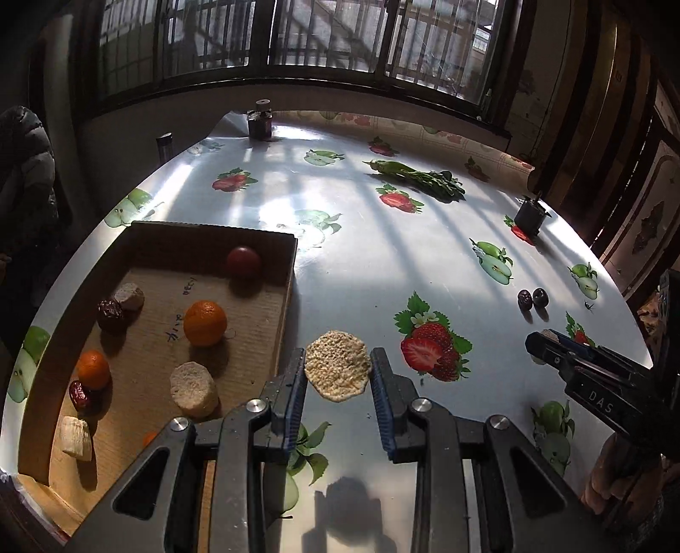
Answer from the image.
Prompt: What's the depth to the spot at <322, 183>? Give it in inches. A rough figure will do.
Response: approx. 15 inches

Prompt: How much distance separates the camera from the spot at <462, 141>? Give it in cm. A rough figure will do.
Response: approx. 56 centimeters

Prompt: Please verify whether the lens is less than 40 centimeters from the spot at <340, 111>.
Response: nope

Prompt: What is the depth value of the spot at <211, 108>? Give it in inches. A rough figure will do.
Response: approx. 38 inches

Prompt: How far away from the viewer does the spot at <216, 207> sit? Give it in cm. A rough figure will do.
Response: approx. 31 centimeters

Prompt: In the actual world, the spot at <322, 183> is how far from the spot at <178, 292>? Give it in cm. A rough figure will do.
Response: approx. 28 centimeters

